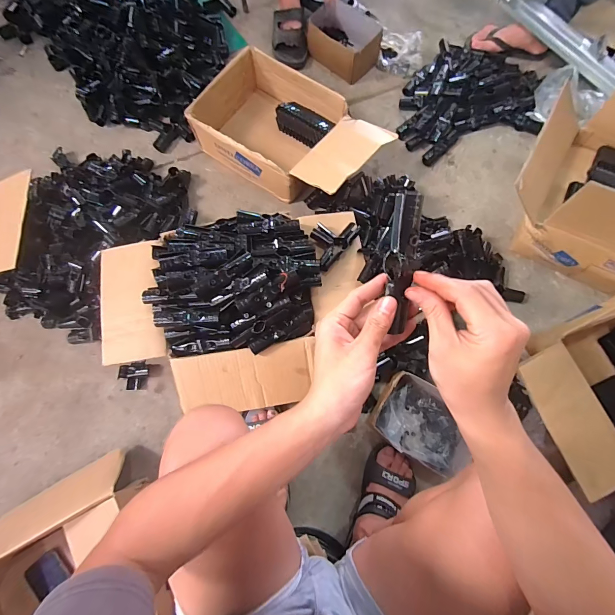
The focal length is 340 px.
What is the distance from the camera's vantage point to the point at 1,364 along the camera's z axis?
825 millimetres

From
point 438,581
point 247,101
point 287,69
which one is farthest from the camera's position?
point 247,101

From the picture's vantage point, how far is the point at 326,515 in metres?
0.734

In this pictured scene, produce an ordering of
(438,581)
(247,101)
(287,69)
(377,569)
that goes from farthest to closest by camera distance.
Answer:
(247,101), (287,69), (377,569), (438,581)

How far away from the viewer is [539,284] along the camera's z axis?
85.8 cm

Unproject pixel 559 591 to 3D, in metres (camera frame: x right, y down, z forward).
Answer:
(0.219, 0.246, 0.294)

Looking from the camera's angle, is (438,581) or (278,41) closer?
(438,581)

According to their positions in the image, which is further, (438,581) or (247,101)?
(247,101)

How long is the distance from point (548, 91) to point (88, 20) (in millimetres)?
1311

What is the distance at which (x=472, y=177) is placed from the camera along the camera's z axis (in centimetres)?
94.6

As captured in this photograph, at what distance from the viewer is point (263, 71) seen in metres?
0.940

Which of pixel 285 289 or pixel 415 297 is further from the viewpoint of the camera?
pixel 285 289

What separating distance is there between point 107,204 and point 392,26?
104.0 centimetres

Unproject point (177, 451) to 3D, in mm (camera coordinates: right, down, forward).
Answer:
(-146, 162, 378)

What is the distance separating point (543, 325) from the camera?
82.0 centimetres

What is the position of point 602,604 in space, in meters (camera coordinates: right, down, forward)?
(0.244, 0.245, 0.279)

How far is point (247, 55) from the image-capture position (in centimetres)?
91.8

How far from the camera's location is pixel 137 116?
98.2 cm

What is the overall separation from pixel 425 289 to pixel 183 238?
0.560 m

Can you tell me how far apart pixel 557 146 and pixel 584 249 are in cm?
24.0

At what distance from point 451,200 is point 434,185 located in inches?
2.58

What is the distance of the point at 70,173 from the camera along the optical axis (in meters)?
0.920

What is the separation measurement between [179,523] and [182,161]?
0.950 metres
